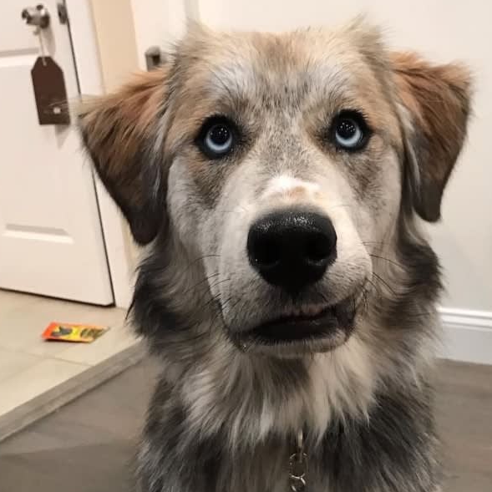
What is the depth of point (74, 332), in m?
2.945
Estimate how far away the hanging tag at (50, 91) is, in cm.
293.8
